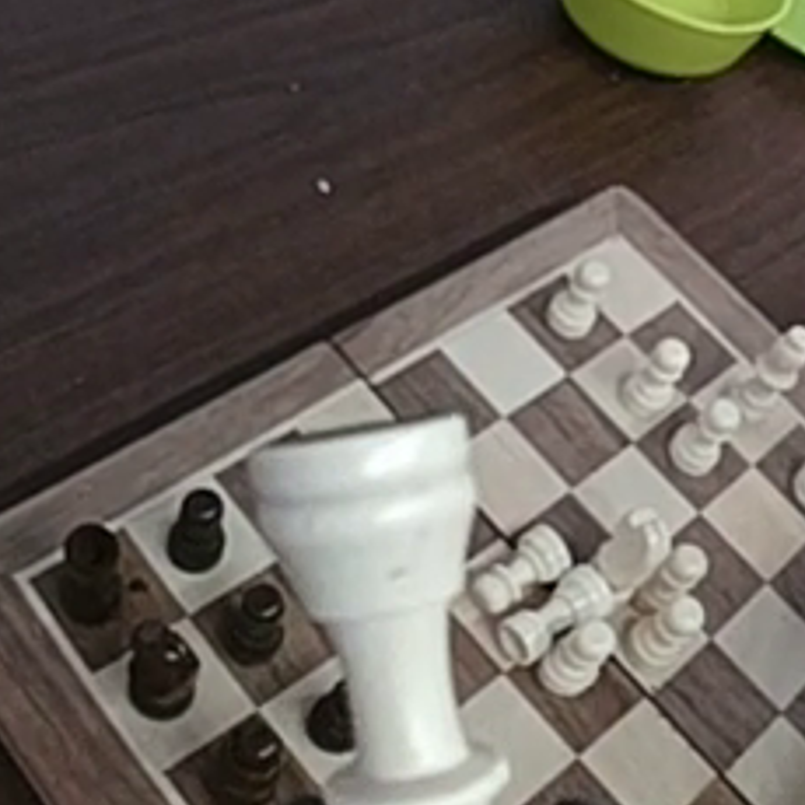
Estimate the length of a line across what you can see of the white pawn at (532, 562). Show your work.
Physical size ≈ 3.0 cm
Opposite edges: (480, 607), (563, 537)
Size in pixels = √((563 − 480)² + (607 − 537)²) = 109 px
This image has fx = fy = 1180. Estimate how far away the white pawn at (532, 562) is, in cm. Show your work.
Distance = focal length × physical size / size in pixels = 1180 × 3.0 / 109 = 32.5 cm
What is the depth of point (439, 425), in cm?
8.9
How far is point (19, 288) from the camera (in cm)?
37.4
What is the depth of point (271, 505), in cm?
8.8
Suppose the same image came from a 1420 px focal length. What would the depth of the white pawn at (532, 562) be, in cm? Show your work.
Distance = focal length × physical size / size in pixels = 1420 × 3.0 / 109 = 39.1 cm
